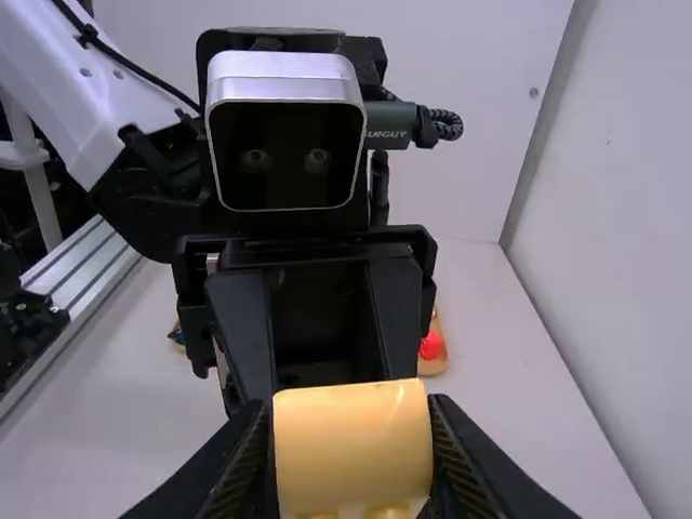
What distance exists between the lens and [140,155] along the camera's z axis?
0.23 m

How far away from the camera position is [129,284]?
0.66m

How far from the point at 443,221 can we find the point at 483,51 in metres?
0.32

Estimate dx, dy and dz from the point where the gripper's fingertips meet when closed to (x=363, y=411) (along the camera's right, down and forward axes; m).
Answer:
(0.003, -0.004, -0.007)

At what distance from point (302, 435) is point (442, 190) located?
0.81 meters

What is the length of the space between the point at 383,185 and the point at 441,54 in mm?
642

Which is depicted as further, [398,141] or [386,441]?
[398,141]

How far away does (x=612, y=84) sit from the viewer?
1.995 feet

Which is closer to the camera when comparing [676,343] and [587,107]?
[676,343]

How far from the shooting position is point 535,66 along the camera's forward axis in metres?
0.73

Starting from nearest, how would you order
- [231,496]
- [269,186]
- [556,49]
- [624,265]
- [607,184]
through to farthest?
[231,496] → [269,186] → [624,265] → [607,184] → [556,49]

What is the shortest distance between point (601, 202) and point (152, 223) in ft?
2.00

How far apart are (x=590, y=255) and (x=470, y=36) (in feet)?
1.34

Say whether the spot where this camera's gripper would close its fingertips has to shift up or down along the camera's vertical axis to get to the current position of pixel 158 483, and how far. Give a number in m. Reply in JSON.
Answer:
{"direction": "down", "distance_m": 0.179}

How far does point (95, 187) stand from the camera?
238 millimetres

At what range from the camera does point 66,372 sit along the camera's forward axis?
19.95 inches

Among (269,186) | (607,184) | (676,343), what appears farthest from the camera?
(607,184)

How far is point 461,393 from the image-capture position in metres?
0.55

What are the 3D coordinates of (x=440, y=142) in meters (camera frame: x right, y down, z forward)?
(0.176, -0.231, 0.799)

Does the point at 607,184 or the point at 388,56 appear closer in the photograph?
the point at 607,184

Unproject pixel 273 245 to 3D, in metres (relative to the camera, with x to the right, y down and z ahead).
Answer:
(-0.027, -0.007, 0.157)

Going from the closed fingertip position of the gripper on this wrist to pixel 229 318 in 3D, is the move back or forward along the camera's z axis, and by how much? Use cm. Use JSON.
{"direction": "forward", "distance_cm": 3.4}

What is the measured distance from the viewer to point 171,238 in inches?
9.30

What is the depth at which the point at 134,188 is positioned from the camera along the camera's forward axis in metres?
0.23

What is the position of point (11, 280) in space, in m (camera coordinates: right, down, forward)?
(-0.319, 0.015, 0.398)

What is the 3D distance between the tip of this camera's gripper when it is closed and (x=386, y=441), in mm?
12

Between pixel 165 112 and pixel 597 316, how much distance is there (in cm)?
59.3
